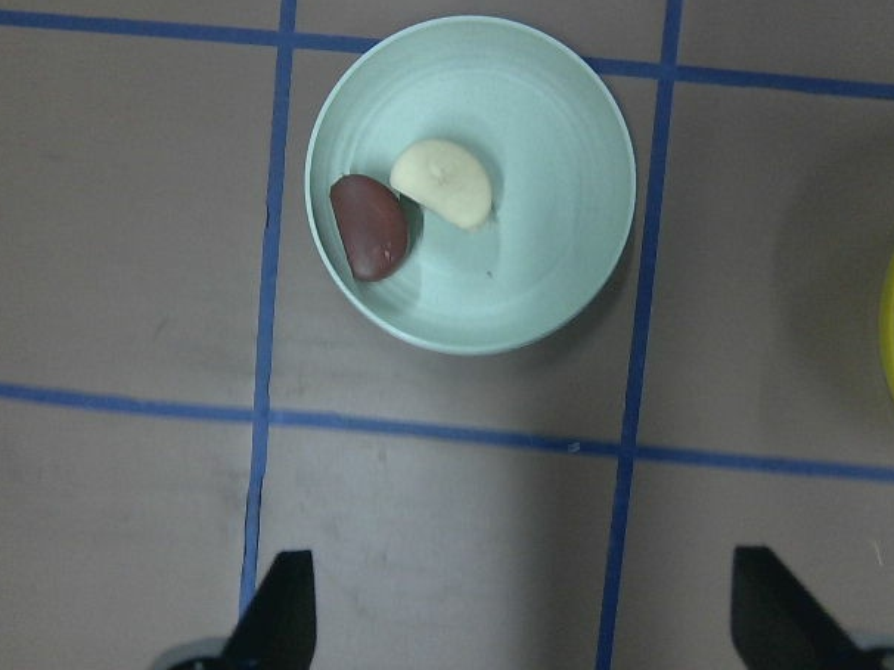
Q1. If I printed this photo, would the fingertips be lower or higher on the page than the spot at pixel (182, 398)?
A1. lower

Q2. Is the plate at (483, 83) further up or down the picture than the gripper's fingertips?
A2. up

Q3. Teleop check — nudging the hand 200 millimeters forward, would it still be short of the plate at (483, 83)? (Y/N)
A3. Y

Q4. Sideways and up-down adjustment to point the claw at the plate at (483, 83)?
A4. 2 millimeters left, 176 millimeters up

